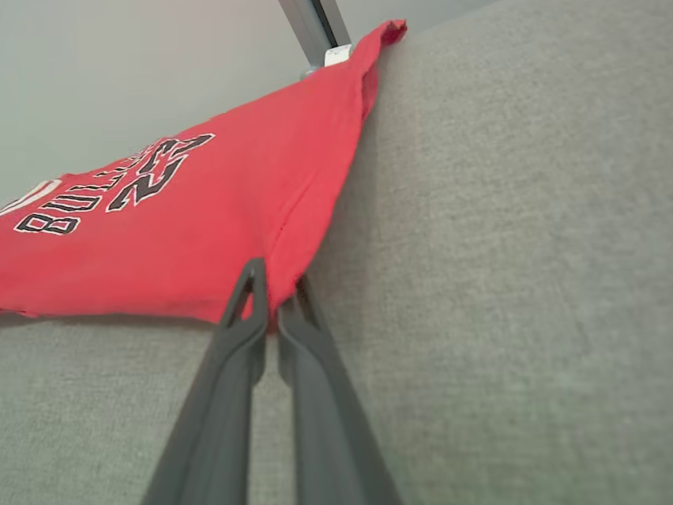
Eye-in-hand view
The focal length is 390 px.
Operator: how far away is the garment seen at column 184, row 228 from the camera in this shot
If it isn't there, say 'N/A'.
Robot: 17.7 cm
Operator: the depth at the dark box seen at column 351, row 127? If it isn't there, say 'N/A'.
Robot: N/A
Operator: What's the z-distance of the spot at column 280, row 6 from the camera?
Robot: 48.1 cm
